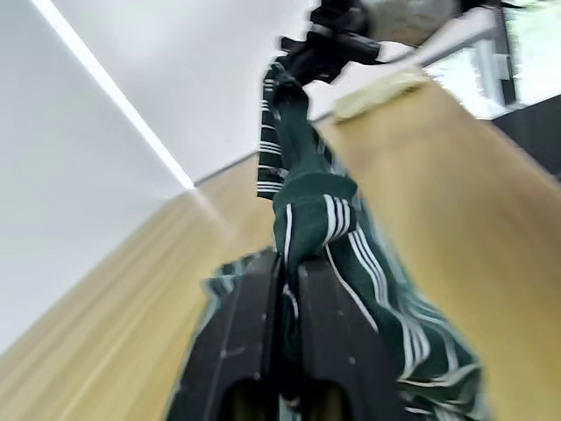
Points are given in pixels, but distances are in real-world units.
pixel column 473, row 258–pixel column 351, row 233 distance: 17.2 centimeters
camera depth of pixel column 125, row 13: 76.2 centimeters
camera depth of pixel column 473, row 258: 22.2 centimeters
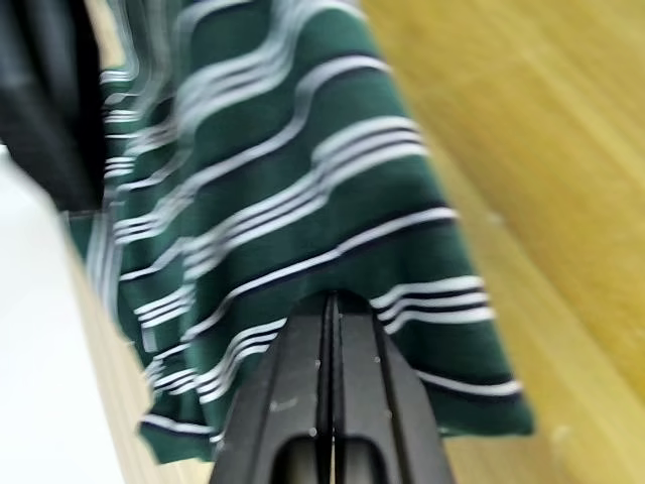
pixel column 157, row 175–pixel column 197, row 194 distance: 6.1 centimeters
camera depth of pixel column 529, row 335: 11.4 centimeters
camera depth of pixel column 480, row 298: 6.9 centimeters
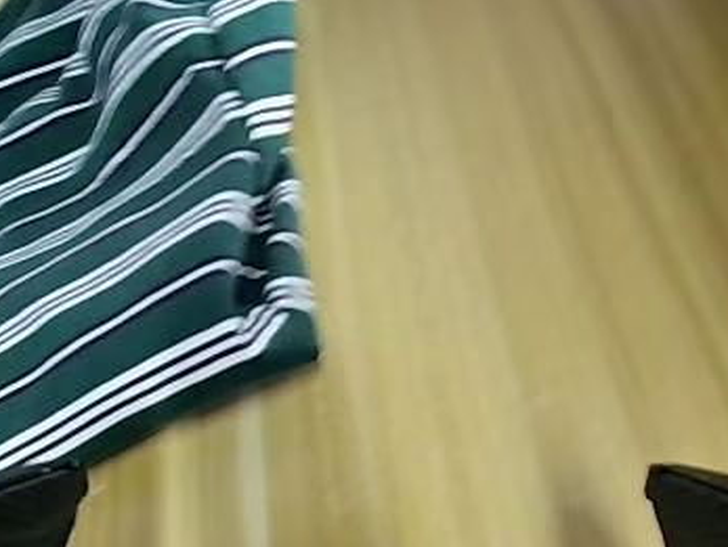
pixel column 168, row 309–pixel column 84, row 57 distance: 12.7 centimeters
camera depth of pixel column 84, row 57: 24.5 centimeters
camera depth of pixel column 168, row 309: 16.4 centimeters
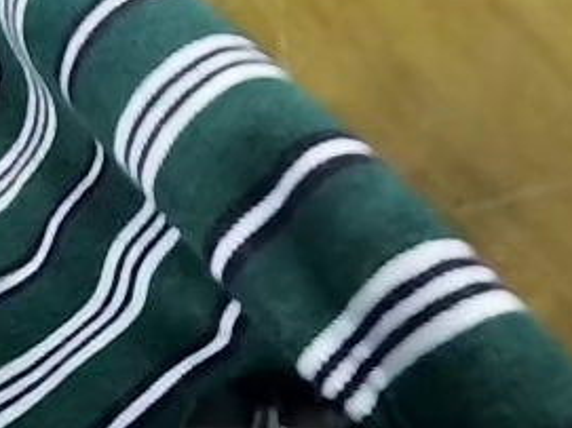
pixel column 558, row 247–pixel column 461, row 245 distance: 3.2 centimeters
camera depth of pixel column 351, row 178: 8.2 centimeters
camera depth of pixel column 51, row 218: 12.7 centimeters
